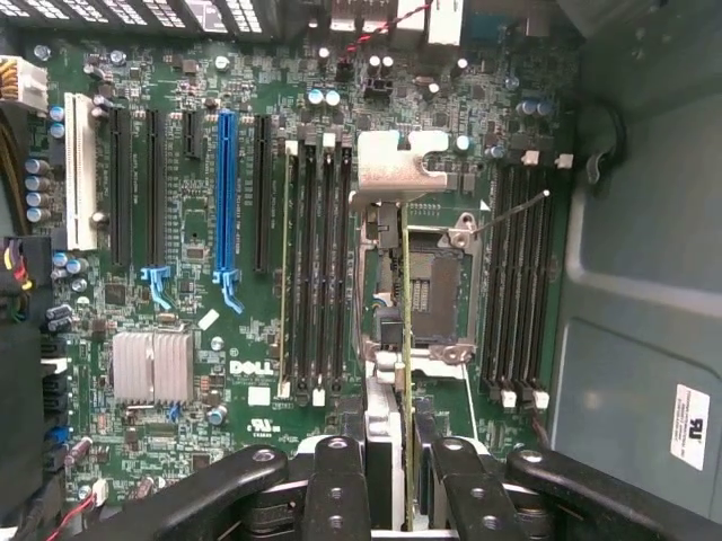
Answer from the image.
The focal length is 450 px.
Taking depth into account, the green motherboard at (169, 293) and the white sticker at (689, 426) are 0.268 m apart.
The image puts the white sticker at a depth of 0.177 m.
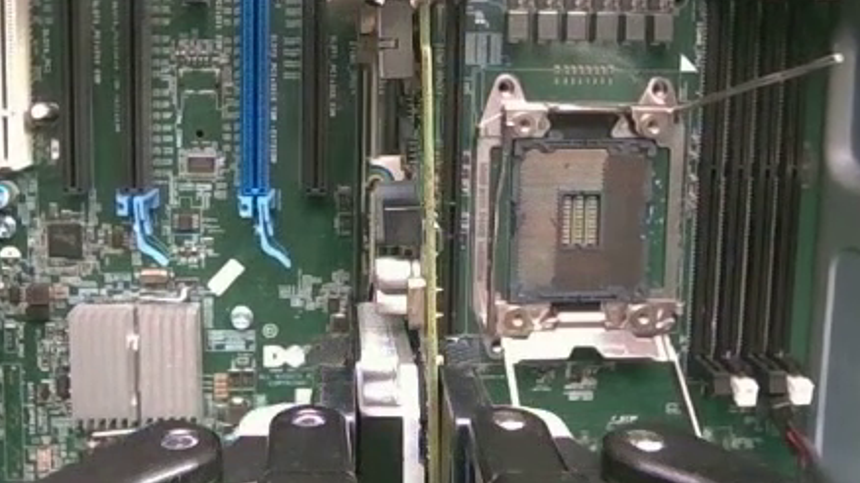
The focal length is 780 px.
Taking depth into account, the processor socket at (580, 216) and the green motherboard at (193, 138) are 0.140 m apart.
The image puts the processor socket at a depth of 0.278 m.
